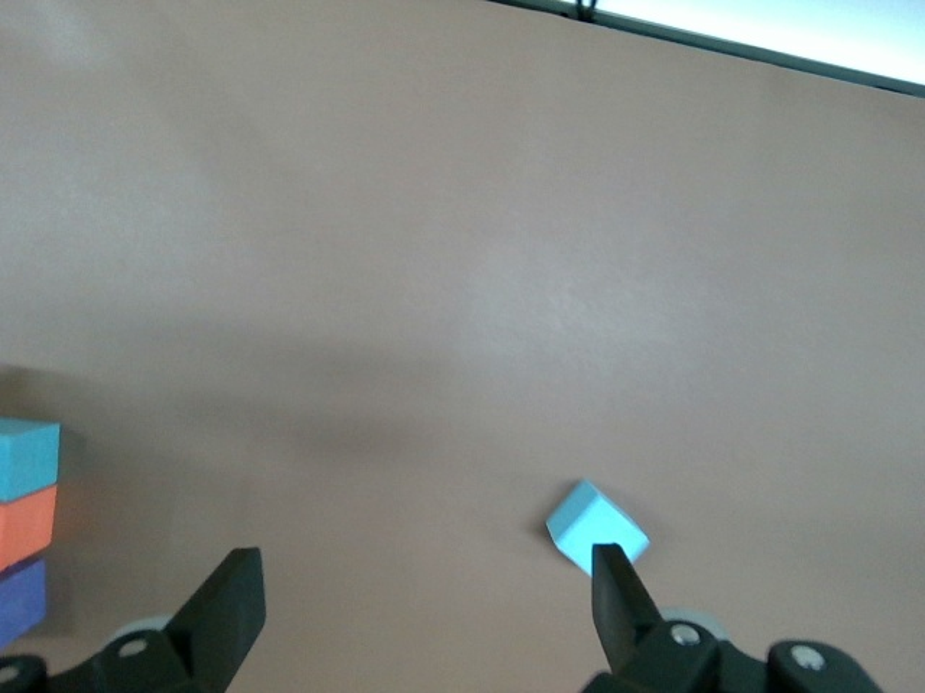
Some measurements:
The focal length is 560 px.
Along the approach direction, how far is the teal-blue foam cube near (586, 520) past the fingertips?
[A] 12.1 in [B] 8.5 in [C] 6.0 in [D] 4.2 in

A

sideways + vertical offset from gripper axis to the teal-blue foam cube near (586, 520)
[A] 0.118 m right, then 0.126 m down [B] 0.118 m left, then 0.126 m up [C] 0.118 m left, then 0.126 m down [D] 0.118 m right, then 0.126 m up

A

